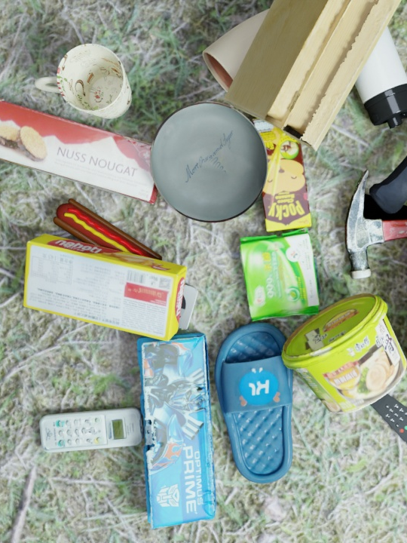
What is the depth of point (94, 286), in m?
0.859
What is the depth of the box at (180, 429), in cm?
89.5
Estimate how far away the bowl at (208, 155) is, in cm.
88.5
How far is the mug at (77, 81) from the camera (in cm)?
86.9
